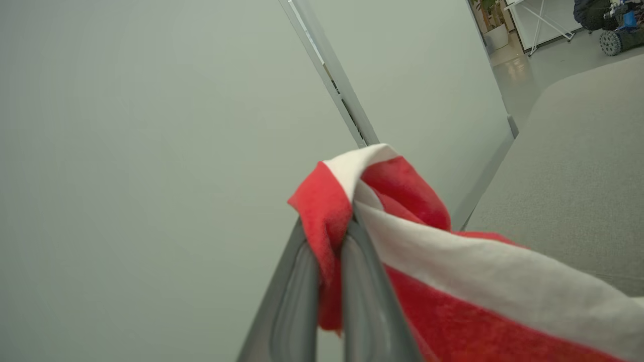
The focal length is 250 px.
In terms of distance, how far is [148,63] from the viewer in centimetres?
47.0

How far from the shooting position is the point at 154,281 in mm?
475

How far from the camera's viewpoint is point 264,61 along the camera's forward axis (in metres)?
0.595

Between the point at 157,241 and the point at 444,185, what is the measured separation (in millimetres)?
937

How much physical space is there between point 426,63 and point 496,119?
1.763 ft

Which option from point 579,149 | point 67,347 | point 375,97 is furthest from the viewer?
point 375,97

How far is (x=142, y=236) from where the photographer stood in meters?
0.465

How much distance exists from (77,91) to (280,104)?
39.5 centimetres

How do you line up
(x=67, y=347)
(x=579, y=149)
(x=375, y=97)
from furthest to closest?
1. (x=375, y=97)
2. (x=579, y=149)
3. (x=67, y=347)

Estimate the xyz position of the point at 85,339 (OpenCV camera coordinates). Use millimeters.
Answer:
(-436, 272, 414)

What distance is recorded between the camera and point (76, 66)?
41.1 cm

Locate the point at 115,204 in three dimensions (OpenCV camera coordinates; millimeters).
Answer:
(-389, 25, 442)

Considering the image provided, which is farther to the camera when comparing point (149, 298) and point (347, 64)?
point (347, 64)

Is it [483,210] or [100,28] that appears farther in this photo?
[483,210]

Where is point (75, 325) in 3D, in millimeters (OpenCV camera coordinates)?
(-446, 241, 406)

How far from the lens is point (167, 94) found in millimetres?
488

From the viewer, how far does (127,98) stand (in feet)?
1.486

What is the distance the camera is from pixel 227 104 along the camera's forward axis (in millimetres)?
551

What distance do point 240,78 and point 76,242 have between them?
45.9cm

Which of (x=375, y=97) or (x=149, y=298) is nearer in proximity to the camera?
(x=149, y=298)

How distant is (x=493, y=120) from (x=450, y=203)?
52.8 cm

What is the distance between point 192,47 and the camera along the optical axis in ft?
1.681

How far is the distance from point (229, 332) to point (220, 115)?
49.1 cm
